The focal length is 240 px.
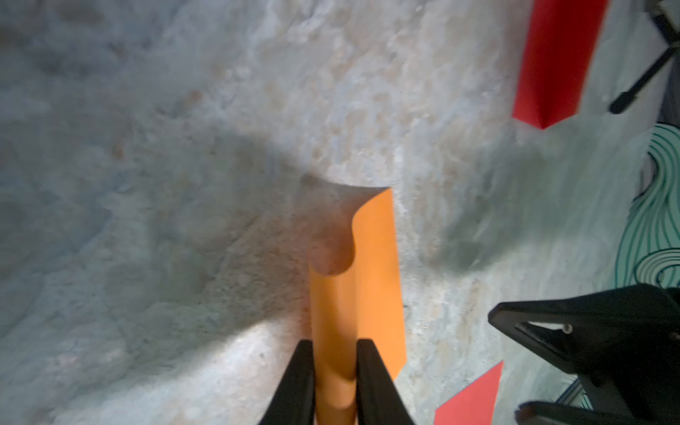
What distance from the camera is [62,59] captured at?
0.210 ft

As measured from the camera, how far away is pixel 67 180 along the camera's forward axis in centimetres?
7.0

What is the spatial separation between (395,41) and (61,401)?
0.19 m

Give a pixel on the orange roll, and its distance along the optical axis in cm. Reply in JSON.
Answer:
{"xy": [375, 276], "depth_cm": 13.1}

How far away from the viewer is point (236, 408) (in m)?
0.11

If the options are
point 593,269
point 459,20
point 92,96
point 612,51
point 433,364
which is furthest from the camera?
point 593,269

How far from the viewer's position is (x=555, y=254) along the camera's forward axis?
0.29 metres

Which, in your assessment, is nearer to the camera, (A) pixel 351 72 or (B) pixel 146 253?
(B) pixel 146 253

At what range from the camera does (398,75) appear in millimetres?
121

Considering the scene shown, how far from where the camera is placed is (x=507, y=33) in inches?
6.33

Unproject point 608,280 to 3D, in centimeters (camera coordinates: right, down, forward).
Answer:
(54.7, 11.9, 47.5)

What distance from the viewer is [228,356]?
0.10 meters

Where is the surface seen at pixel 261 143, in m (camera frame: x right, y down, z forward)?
(-0.029, -0.027, 0.093)

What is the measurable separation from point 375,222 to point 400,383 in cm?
12.1

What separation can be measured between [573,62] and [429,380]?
0.25 metres

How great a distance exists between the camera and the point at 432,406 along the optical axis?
202 mm

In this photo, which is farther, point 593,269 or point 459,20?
point 593,269
